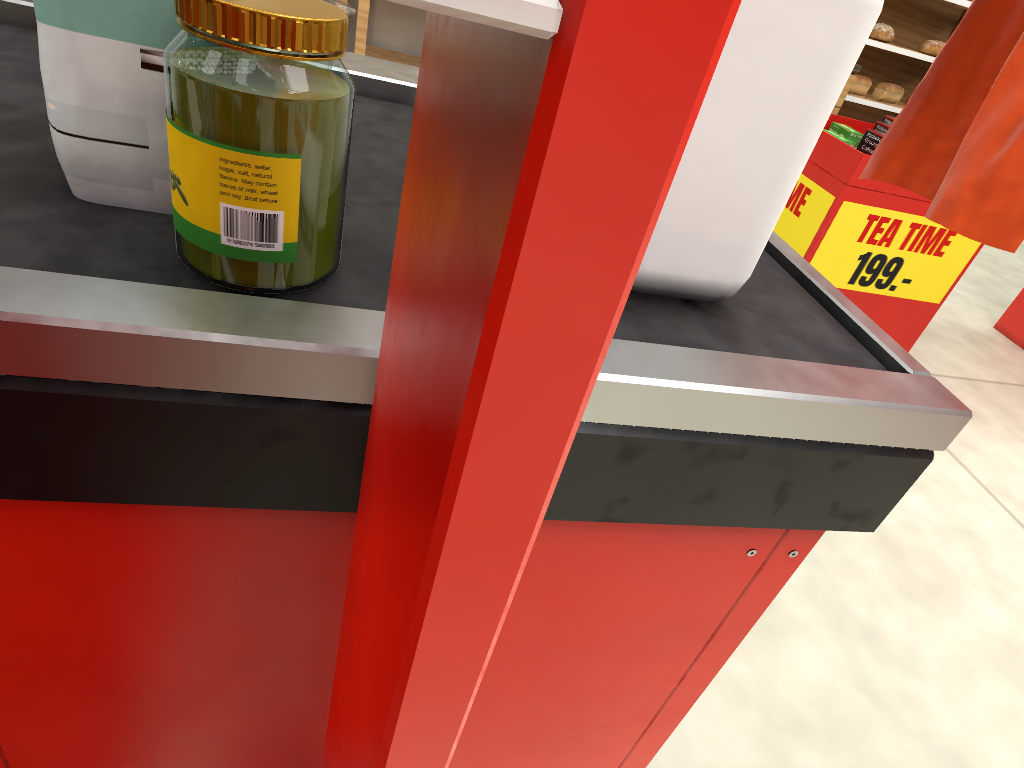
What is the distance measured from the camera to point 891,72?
16.255 ft

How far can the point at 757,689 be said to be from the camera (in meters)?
1.239

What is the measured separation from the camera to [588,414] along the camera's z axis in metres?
0.384

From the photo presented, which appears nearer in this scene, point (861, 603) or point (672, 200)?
point (672, 200)

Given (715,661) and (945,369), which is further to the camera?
(945,369)

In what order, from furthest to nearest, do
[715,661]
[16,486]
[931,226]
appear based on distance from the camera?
[931,226] > [715,661] > [16,486]

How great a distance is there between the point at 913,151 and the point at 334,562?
3.971 ft

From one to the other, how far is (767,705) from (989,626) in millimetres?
708

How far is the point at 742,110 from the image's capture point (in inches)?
15.75

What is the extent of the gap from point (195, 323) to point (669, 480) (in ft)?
0.977

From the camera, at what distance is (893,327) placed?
249.1cm

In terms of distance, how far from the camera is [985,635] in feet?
4.906

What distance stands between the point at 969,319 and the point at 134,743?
3.751 metres

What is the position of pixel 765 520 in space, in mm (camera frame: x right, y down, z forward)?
(185, 100, 476)

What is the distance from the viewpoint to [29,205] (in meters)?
0.392

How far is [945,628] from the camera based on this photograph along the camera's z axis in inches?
58.41

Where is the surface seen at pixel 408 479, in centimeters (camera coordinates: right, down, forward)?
(-2.6, 2.4, 16.1)

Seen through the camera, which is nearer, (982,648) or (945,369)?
(982,648)

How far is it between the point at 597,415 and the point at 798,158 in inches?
8.67

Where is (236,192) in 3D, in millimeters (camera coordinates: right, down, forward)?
(-140, -98, 332)

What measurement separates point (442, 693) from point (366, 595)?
4.47 inches

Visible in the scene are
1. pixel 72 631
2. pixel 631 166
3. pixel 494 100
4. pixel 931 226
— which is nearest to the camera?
pixel 631 166

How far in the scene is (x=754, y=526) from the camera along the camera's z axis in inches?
18.82
